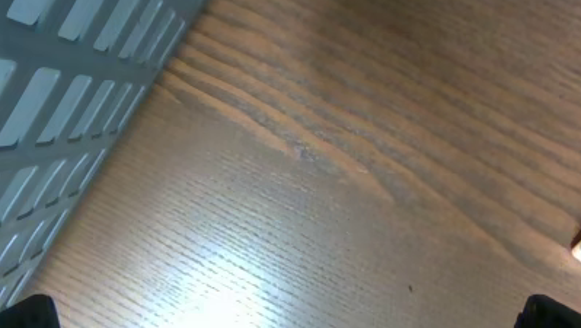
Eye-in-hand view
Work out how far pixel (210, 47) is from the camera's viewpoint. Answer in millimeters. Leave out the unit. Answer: 272
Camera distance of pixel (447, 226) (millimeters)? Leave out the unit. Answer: 268
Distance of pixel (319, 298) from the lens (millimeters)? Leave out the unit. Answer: 275
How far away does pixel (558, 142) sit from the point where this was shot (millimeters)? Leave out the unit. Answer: 261
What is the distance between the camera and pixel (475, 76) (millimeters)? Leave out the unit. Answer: 263
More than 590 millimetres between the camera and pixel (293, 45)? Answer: no
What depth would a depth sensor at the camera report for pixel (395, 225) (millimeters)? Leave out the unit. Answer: 270
